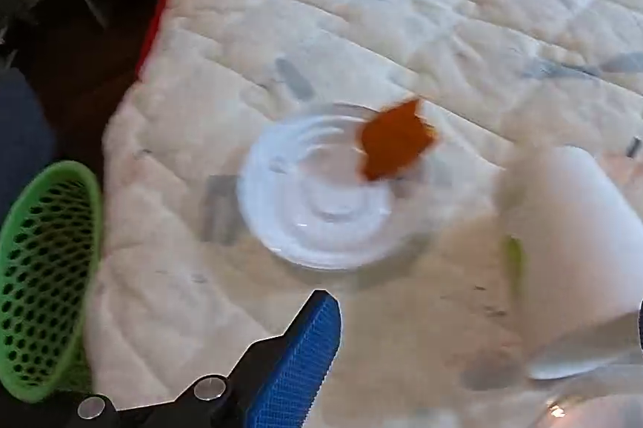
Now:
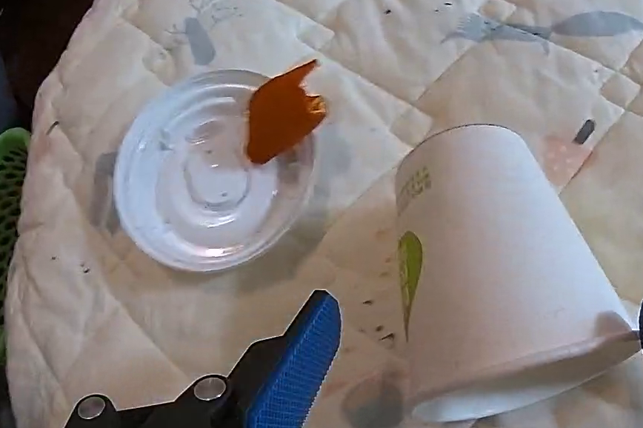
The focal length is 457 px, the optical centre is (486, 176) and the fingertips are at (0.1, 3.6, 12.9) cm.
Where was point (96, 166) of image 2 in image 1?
[206, 189]
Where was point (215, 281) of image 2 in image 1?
[340, 280]
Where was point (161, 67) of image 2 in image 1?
[260, 102]
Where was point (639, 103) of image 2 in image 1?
out of view
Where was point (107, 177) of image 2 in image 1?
[219, 197]
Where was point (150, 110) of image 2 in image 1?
[266, 138]
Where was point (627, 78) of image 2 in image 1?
out of view
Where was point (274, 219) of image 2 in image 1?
[390, 227]
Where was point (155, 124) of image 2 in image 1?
[274, 150]
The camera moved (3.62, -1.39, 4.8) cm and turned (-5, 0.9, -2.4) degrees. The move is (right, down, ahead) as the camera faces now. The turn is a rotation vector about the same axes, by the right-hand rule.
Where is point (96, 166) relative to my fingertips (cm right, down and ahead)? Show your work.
Match in image 1: (206, 189)
Lens distortion: too large to triangulate
Depth ≈ 16.8 cm
Right of the camera ≈ -19.7 cm
Down from the camera ≈ -0.5 cm
Offset = (right, down, depth) - fingertips = (-19.7, -0.5, 16.8) - (0.1, 3.6, 12.9) = (-19.8, -4.1, 3.9) cm
Would closing now pinch that exact spot? no
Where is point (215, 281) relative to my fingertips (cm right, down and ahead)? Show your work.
Match in image 1: (340, 280)
Lens distortion: too large to triangulate
Depth ≈ 15.9 cm
Right of the camera ≈ -11.0 cm
Down from the camera ≈ 4.2 cm
Offset = (right, down, depth) - fingertips = (-11.0, 4.2, 15.9) - (0.1, 3.6, 12.9) = (-11.1, 0.6, 3.0) cm
Would closing now pinch that exact spot? no
